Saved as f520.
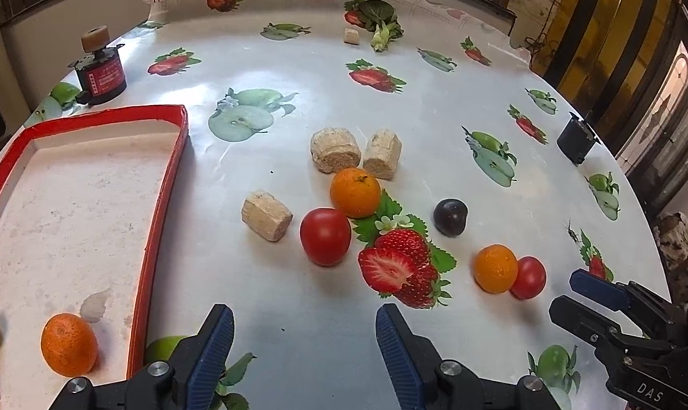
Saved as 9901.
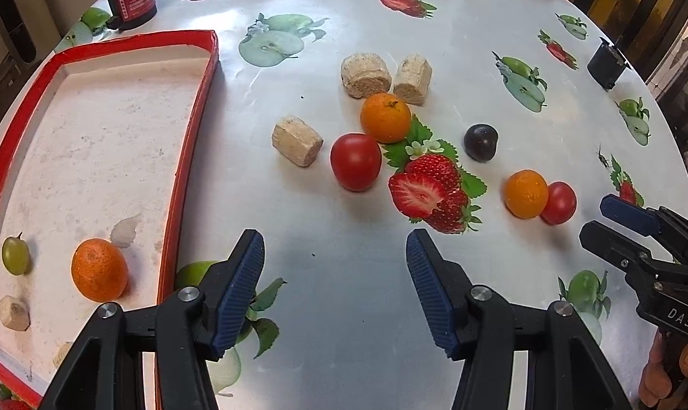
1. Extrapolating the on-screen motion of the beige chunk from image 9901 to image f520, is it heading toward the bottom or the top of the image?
The bottom
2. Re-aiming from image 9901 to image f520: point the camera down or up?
Up
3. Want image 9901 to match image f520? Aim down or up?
Up
